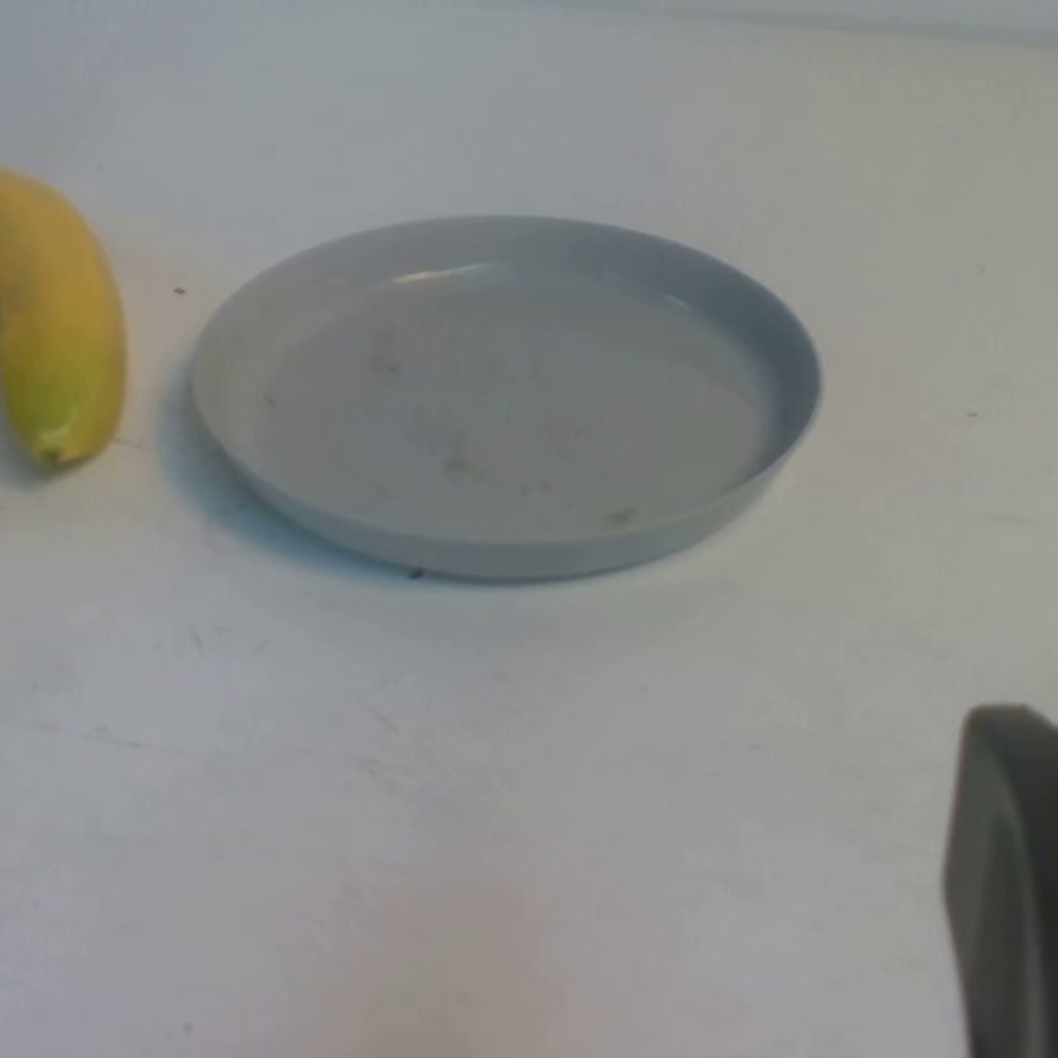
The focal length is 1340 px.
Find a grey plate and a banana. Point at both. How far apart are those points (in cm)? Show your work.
Grey plate: at (468, 397), depth ≈ 42.8 cm
Banana: at (25, 249), depth ≈ 41.8 cm
Difference in the image plane ≈ 14.3 cm
Depth difference = 42.8 - 41.8 = 1.0 cm
Straight-line distance = √(difference in the image plane² + depth difference²) = √(14.3² + 1.0²) = 14.3 cm
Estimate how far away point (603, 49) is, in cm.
69.9
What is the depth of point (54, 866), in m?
0.286
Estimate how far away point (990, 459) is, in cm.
41.7
